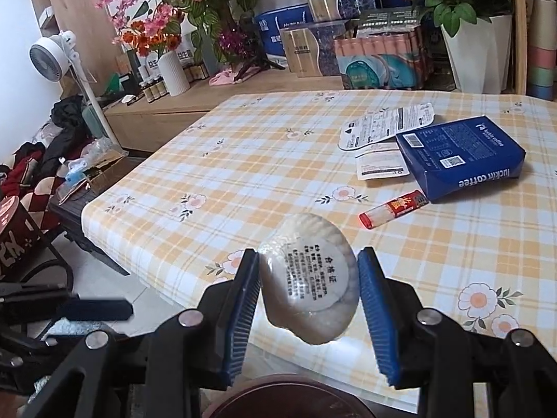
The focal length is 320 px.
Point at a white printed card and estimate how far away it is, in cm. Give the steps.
Position in the image: (384, 127)
Opposite edges: (339, 140), (433, 106)
Apparent size = sqrt((433 - 339)^2 + (140 - 106)^2) = 100 px
Actual size ≈ 17.0 cm
Distance from the camera = focal length * actual size / apparent size = 320 * 17.0 / 100 = 54.4 cm
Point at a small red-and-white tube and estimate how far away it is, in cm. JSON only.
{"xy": [394, 209], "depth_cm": 36.8}
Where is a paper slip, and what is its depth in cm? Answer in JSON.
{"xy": [381, 166], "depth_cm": 43.0}
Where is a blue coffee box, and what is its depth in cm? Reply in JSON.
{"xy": [462, 156], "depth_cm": 36.8}
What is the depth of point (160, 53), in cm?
117.4
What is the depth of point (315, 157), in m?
0.523
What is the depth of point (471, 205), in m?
0.354
